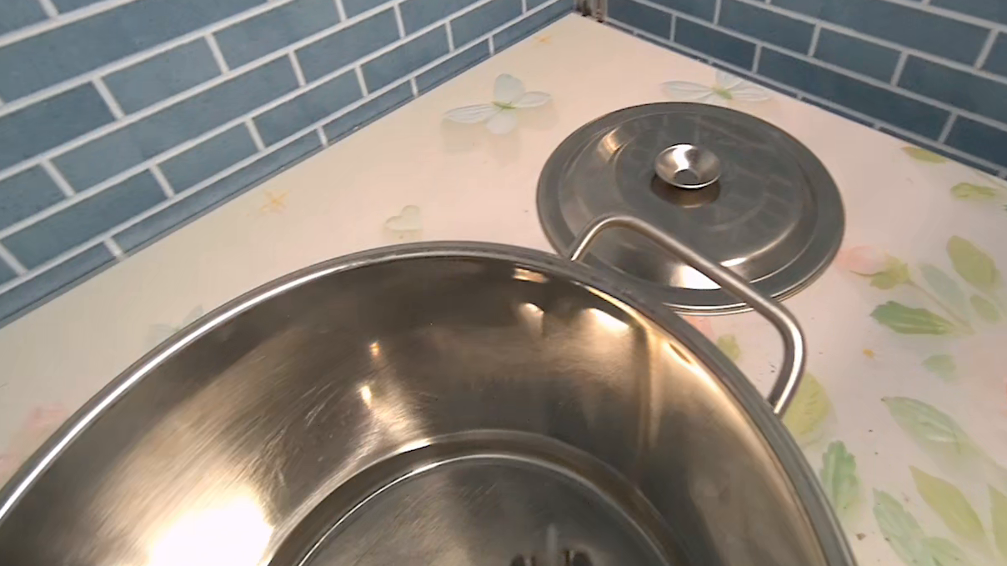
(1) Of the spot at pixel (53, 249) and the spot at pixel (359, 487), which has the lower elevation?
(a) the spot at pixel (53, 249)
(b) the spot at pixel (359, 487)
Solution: (a) the spot at pixel (53, 249)
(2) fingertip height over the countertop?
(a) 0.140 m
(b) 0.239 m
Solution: (b) 0.239 m
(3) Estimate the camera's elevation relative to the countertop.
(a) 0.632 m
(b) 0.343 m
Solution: (b) 0.343 m
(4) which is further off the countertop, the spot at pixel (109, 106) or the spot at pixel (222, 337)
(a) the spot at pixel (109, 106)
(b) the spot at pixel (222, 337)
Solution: (b) the spot at pixel (222, 337)
